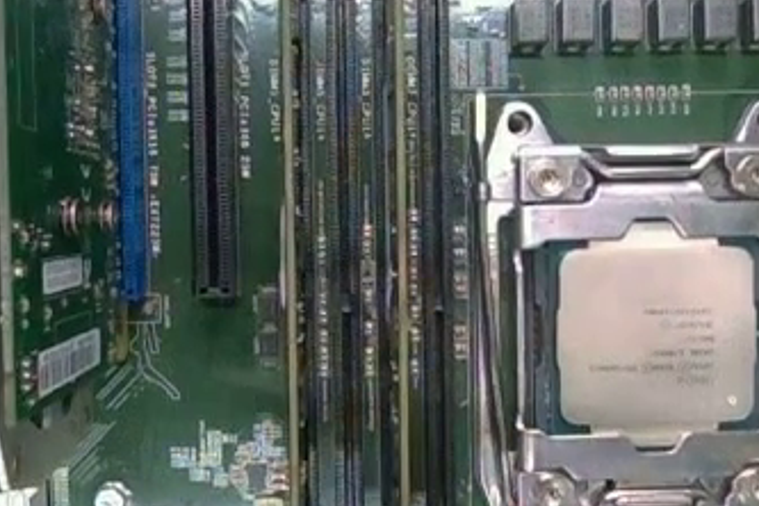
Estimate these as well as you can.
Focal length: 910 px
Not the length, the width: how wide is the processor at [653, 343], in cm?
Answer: 4.4
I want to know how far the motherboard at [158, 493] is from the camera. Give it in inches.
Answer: 8.0
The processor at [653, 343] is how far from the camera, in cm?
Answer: 19.6
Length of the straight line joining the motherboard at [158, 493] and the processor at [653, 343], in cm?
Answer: 11.5
